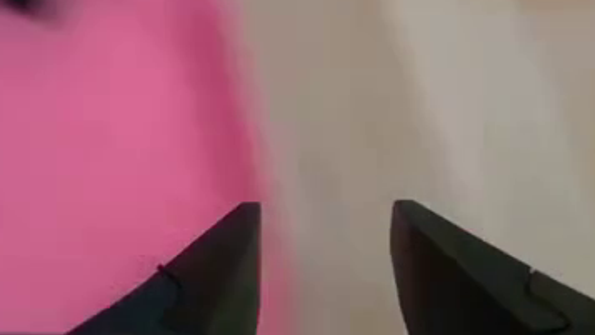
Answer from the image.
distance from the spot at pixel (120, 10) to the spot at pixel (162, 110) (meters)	0.037
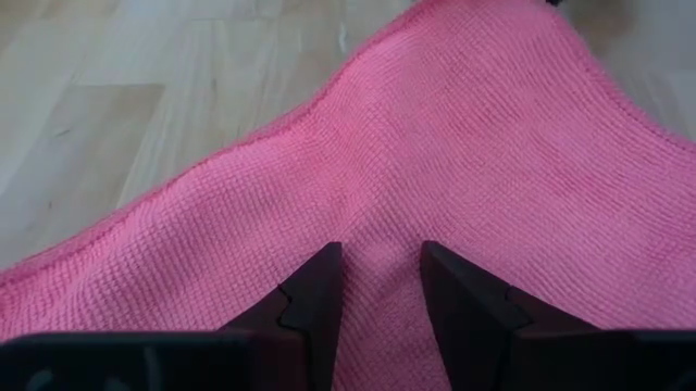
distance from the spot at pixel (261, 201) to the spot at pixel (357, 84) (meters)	0.057
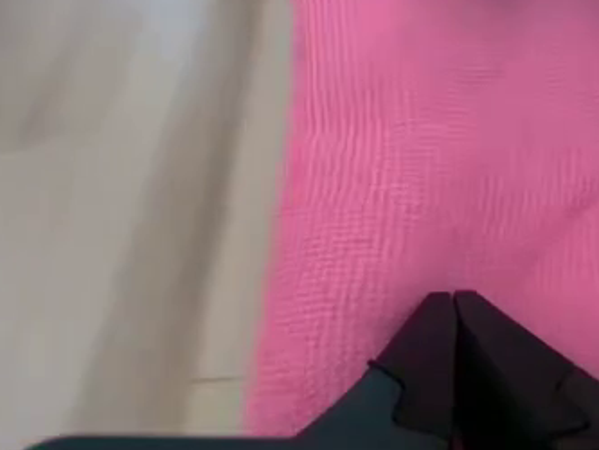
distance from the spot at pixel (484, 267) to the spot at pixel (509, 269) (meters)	0.005
